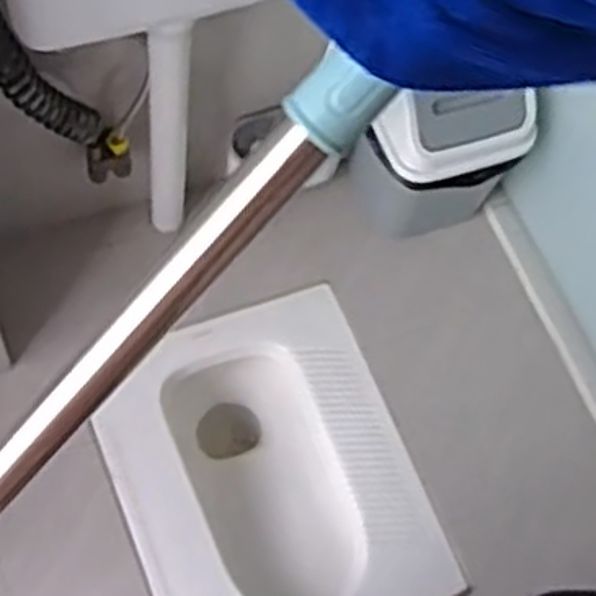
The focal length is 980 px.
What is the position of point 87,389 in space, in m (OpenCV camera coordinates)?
(-0.082, 0.036, 0.377)

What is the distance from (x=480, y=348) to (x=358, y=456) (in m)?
0.259

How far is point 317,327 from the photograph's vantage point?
150.3 cm

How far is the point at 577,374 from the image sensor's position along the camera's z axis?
1.511 metres

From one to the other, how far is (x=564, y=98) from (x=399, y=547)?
0.701 m

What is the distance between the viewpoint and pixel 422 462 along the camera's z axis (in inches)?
57.52

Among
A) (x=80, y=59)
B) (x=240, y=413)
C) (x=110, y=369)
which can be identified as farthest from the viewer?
(x=240, y=413)

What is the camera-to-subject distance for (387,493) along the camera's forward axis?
4.617 feet

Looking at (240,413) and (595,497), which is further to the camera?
(240,413)

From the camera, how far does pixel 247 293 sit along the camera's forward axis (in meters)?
1.538

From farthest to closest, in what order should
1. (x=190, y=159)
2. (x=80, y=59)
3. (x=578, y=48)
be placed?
(x=190, y=159) → (x=80, y=59) → (x=578, y=48)

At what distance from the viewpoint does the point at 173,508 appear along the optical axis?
1355mm

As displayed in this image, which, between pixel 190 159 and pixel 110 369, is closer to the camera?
pixel 110 369

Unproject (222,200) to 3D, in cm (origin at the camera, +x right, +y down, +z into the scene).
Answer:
(-2.7, -3.4, 34.8)

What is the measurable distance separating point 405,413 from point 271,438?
21.8cm

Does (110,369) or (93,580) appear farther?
(93,580)

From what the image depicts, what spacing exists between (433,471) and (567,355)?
0.929ft

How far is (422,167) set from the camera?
4.422 feet

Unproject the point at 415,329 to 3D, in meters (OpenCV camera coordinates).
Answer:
(0.181, 0.050, 1.516)

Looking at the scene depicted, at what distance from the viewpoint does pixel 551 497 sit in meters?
1.416

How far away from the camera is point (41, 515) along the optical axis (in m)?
1.328

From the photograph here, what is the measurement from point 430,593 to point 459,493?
16.4 cm

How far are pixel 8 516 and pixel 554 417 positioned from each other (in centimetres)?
80.4
